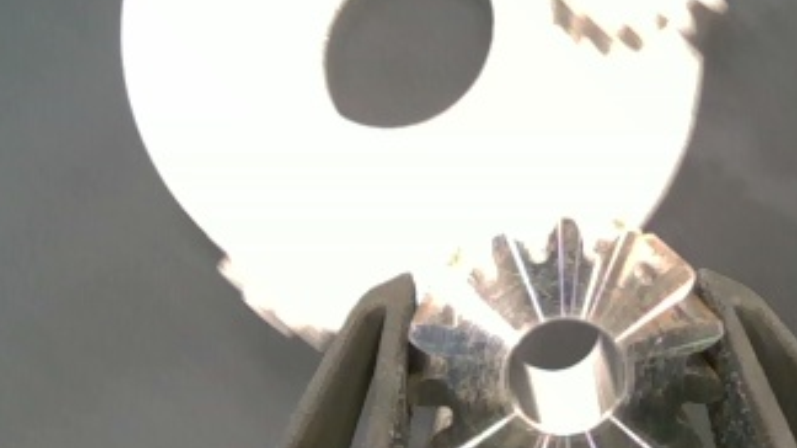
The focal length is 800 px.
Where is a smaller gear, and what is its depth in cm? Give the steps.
Pixel: (535, 382)
Opposite edges: (424, 368), (707, 368)
Span in pixels = 707 − 424 = 283 px
Actual span ≈ 3.8 cm
Distance from the camera = focal length × actual span ÷ span in pixels = 800 × 3.8 ÷ 283 = 10.7 cm
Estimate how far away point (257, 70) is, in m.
0.205
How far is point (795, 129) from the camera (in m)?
0.200
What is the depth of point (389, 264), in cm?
19.9
